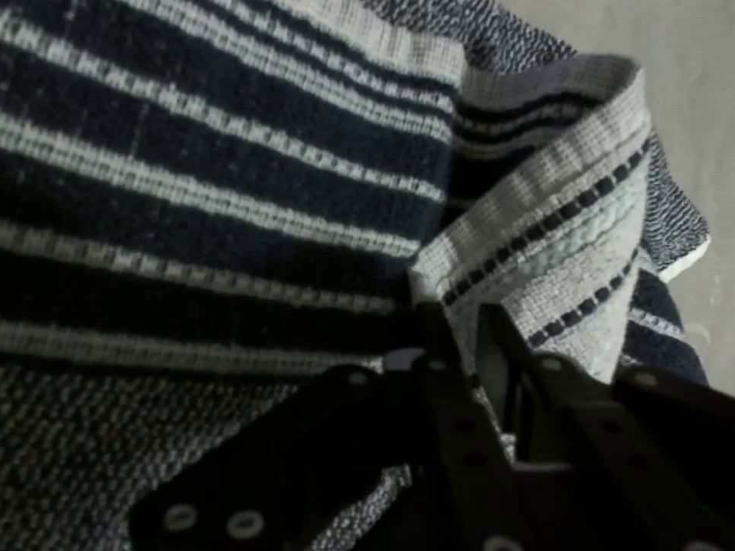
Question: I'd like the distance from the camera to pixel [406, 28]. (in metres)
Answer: 0.173 metres

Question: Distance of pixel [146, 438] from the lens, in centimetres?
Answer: 13.4 centimetres

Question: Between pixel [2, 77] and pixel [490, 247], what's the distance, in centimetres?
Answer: 12.9 centimetres

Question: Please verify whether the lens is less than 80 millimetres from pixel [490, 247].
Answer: No

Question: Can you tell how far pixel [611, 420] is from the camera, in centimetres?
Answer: 9.9 centimetres

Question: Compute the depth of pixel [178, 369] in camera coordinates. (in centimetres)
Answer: 13.7 centimetres

